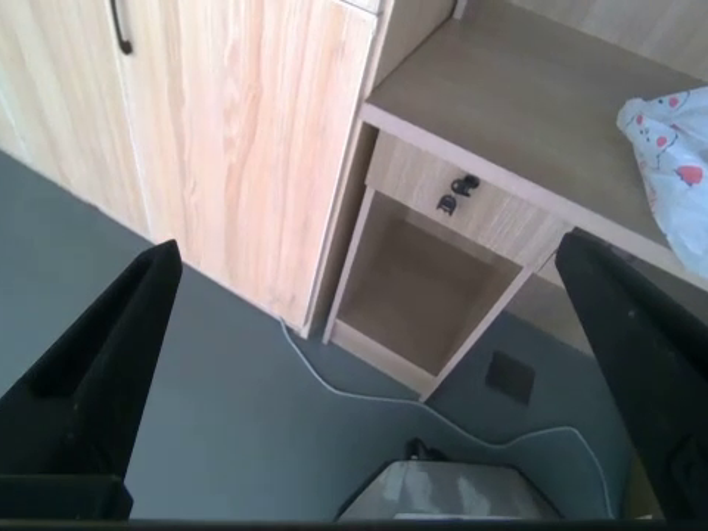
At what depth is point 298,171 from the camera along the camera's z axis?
79.5cm

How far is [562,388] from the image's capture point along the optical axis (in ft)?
4.091

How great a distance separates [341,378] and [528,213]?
0.666 metres

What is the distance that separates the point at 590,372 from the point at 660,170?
33.16 inches

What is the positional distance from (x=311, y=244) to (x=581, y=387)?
2.718 feet

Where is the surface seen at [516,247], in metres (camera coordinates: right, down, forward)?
(0.235, -0.025, 0.716)

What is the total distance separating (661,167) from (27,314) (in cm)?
130.0

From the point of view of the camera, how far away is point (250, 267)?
106.0 centimetres

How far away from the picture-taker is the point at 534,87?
756mm

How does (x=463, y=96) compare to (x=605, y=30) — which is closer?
(x=463, y=96)

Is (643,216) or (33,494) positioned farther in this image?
(643,216)

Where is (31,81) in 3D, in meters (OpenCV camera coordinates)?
(-0.701, -0.400, 1.001)

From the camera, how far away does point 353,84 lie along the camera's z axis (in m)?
0.643

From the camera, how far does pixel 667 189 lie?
1.908ft

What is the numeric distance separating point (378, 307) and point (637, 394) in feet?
3.459

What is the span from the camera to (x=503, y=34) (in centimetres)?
84.0

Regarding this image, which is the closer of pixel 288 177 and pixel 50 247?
pixel 288 177

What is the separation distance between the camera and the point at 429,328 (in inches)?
45.19

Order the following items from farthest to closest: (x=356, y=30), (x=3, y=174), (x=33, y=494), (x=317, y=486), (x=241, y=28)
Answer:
(x=3, y=174)
(x=317, y=486)
(x=241, y=28)
(x=356, y=30)
(x=33, y=494)

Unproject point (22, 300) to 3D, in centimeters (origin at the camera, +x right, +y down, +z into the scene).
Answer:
(-82.8, 8.7, 114.1)

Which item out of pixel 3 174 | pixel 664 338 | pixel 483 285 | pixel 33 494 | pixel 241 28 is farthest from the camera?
pixel 3 174

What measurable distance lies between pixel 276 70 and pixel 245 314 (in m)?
0.700

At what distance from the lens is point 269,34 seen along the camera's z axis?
65.2 cm
